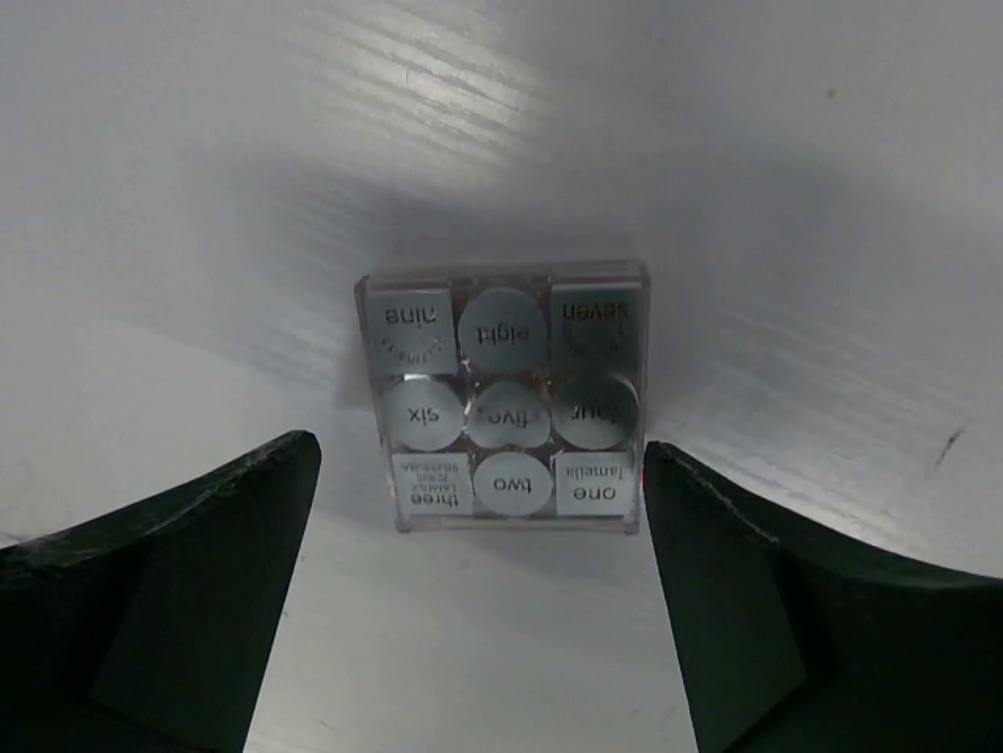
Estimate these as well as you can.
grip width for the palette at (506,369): 65 mm
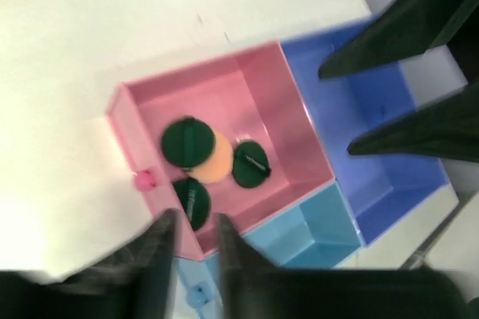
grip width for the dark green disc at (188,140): 53 mm
